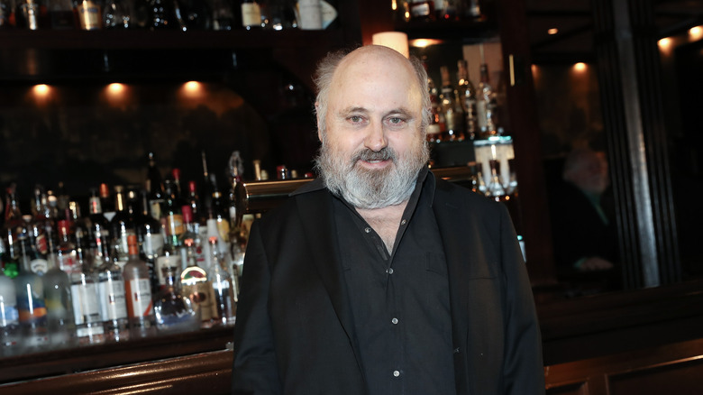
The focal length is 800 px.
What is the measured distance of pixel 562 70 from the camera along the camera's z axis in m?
6.40

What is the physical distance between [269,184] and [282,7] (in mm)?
1212

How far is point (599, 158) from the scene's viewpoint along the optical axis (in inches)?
183

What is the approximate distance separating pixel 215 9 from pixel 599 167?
268 cm

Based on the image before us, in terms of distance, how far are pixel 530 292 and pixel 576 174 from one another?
10.8ft

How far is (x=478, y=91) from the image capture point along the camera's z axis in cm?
298

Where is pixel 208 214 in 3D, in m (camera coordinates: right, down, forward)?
(-0.52, 0.06, 2.90)

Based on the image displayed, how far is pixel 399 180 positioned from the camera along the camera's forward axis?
1.48 meters

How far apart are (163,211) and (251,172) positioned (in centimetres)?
43

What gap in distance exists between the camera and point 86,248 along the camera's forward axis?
2.69 metres

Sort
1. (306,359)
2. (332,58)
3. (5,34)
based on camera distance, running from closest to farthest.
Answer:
(306,359)
(332,58)
(5,34)

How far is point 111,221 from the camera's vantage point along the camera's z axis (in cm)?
276

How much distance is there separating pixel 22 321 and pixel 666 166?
2.23m

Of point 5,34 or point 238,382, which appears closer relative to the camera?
point 238,382

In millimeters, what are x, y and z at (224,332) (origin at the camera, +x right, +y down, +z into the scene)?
(-345, 367, 2170)

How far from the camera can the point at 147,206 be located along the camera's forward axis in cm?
287

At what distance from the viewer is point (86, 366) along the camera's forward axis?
1.98 metres

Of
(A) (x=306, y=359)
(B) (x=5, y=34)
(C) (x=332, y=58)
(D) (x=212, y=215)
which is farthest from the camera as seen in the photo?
(D) (x=212, y=215)

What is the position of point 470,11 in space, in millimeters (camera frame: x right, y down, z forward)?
(443, -696, 2975)

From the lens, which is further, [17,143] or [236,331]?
[17,143]

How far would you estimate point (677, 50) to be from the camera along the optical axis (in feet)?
21.9

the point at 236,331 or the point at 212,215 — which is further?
the point at 212,215

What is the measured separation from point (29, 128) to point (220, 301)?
3.35 feet
